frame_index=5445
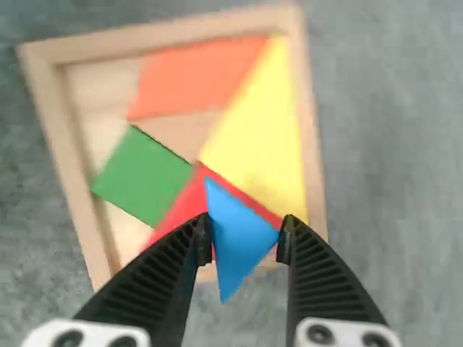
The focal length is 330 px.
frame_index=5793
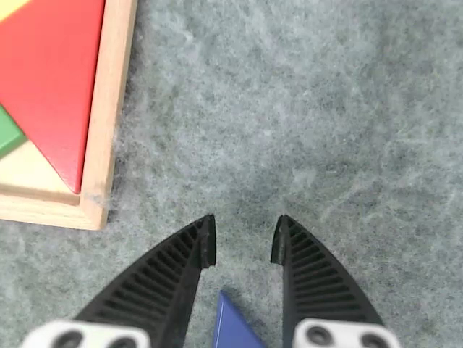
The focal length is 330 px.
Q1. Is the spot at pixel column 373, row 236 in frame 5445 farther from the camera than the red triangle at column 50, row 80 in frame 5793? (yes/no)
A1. yes

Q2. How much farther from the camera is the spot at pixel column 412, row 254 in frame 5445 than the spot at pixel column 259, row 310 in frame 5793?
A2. 39 mm

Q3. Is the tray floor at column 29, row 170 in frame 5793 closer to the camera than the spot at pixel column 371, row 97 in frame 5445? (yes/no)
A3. yes

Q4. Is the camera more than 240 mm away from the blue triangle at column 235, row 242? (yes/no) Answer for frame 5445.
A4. no

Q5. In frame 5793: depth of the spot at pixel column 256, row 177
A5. 150 mm

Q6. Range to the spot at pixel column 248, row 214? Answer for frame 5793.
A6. 152 mm

